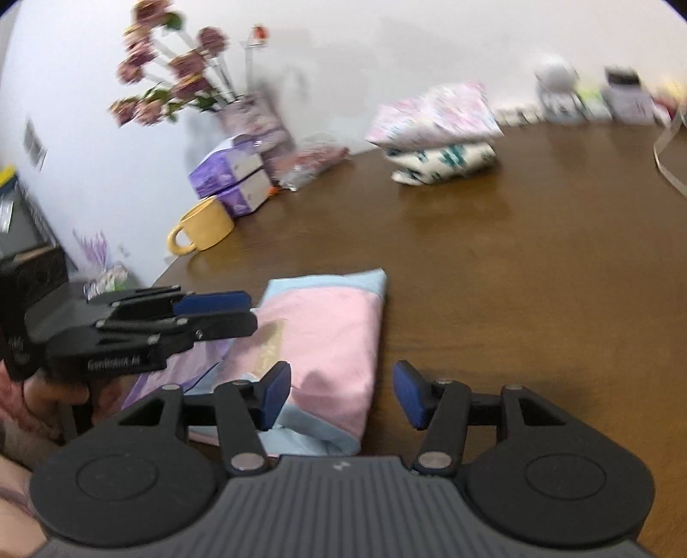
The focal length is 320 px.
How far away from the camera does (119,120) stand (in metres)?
0.58

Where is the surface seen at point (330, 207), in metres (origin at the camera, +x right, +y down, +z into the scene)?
(-0.019, -0.128, 0.485)

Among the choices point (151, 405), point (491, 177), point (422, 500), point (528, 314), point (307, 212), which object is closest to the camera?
point (422, 500)

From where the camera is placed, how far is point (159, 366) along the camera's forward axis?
0.532 ft

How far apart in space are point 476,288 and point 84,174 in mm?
1833

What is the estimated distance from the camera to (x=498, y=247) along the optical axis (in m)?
0.26

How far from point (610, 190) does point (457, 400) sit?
1.113ft

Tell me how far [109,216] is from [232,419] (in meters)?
1.79

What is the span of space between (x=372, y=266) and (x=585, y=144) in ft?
1.28

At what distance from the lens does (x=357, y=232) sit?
386 mm

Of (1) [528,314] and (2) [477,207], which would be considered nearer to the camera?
(1) [528,314]

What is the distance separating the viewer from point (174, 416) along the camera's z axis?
7.0cm

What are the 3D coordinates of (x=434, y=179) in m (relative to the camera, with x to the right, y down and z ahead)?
(0.123, -0.150, 0.402)

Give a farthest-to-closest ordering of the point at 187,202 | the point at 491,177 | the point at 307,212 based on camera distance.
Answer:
the point at 187,202
the point at 307,212
the point at 491,177

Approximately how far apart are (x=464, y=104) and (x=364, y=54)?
14.36 inches

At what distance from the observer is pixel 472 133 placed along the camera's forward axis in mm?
324

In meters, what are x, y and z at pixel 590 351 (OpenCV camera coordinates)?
(0.154, 0.038, 0.153)

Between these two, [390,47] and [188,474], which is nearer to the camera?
[188,474]

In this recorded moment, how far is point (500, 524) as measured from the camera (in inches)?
1.43

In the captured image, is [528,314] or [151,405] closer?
[151,405]

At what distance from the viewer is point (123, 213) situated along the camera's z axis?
1.26m

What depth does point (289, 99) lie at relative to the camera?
0.68 m

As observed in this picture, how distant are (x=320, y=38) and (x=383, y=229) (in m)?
0.53
